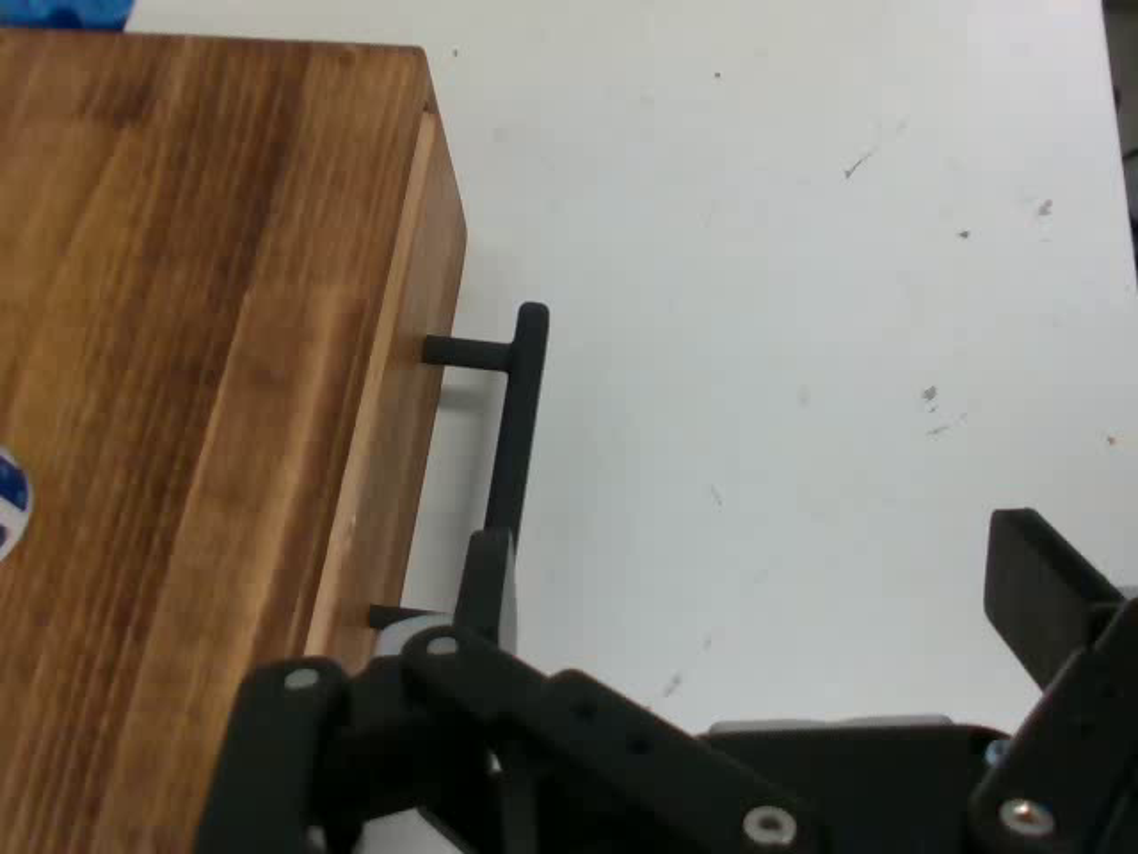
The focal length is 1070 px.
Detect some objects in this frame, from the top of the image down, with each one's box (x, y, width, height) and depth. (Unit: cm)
brown wooden drawer box: [0, 30, 466, 824]; 42.3 cm
blue and white object: [0, 447, 34, 113]; 38.1 cm

